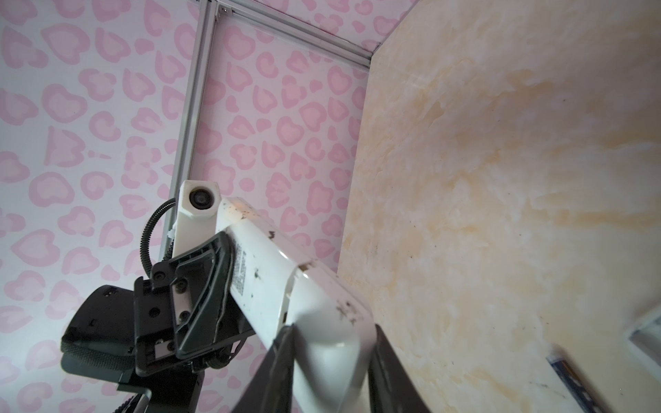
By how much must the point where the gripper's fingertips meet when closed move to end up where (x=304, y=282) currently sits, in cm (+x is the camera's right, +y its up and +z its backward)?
(-0.9, 2.1, -0.1)

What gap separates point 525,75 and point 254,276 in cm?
28.9

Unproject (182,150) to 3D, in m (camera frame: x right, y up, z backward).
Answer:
(-0.323, 0.118, -0.512)

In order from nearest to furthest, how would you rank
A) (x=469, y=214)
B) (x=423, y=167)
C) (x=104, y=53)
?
1. (x=469, y=214)
2. (x=423, y=167)
3. (x=104, y=53)

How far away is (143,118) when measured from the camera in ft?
1.71

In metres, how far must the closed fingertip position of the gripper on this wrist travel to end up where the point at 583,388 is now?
0.18

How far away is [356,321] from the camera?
7.9 cm

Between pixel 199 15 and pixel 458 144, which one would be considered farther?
pixel 199 15

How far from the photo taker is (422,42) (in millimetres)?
387

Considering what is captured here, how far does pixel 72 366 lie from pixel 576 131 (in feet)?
1.50

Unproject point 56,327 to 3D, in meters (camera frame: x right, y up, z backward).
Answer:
(-0.588, -0.242, -0.498)

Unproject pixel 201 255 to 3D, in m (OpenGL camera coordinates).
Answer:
(-0.087, -0.031, -0.159)

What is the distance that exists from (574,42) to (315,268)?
0.27 m

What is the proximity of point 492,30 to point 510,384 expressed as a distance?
0.34 meters

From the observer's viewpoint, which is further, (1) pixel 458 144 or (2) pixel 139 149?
(2) pixel 139 149

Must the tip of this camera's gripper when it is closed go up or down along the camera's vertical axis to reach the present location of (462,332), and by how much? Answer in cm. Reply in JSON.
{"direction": "down", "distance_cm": 7.0}

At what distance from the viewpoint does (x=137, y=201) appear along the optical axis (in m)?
0.53

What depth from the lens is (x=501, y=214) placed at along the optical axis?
0.723 ft

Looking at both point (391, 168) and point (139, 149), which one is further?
point (139, 149)

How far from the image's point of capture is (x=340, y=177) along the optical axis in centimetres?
66.4

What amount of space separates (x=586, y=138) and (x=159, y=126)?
0.69m

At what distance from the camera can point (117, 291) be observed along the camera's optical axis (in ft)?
0.74

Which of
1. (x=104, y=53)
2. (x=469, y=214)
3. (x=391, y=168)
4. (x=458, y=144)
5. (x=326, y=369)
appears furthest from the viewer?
(x=104, y=53)

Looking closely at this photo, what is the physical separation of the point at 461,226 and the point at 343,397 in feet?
0.77

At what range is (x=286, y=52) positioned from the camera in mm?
600

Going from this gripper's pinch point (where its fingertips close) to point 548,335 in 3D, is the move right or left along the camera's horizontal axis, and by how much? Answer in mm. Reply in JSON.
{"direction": "right", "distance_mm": 166}

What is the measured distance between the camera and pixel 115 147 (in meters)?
0.51
